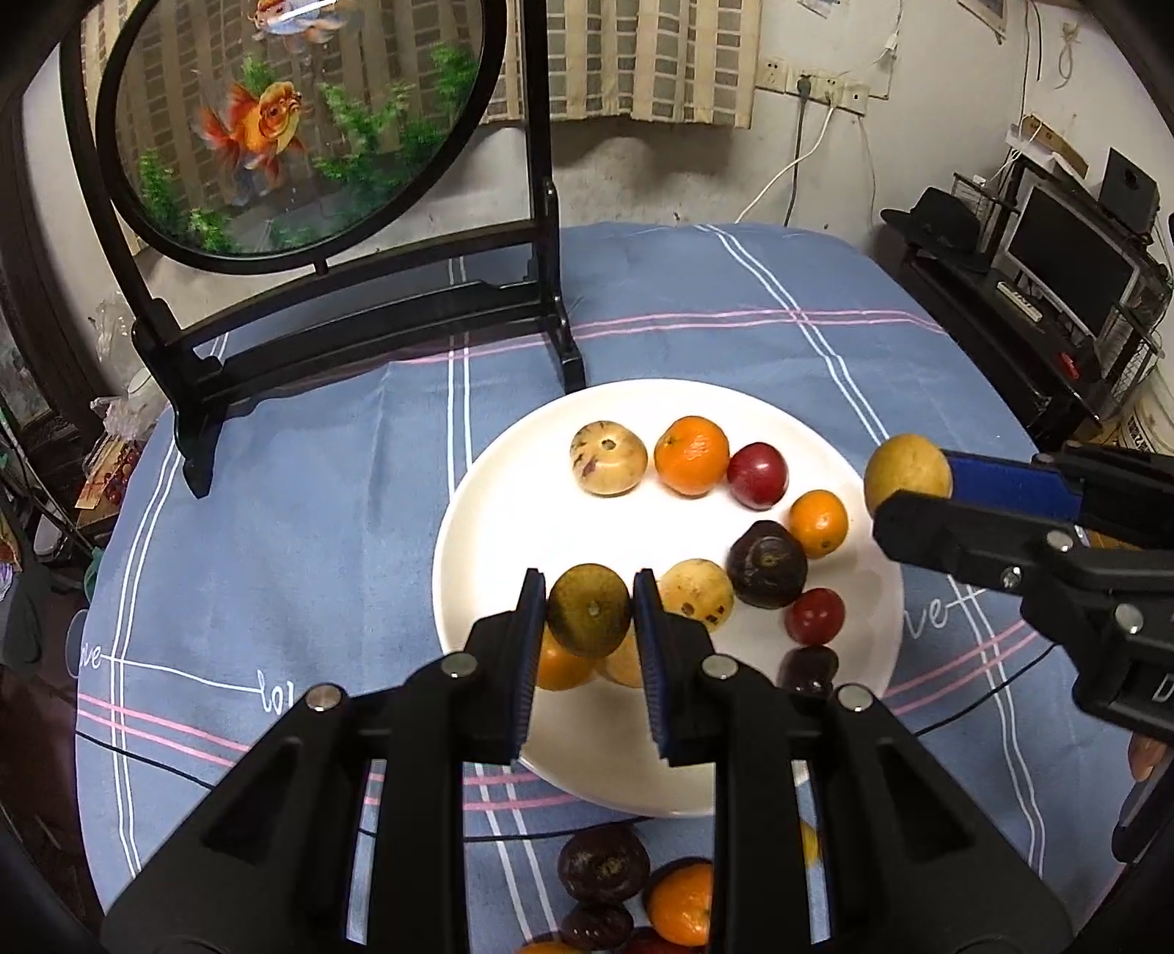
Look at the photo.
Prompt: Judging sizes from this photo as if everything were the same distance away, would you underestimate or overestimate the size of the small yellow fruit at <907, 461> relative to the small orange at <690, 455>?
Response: overestimate

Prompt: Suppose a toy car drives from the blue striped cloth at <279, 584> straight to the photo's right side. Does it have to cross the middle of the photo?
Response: yes

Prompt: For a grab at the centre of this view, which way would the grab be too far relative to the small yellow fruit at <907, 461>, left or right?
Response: left

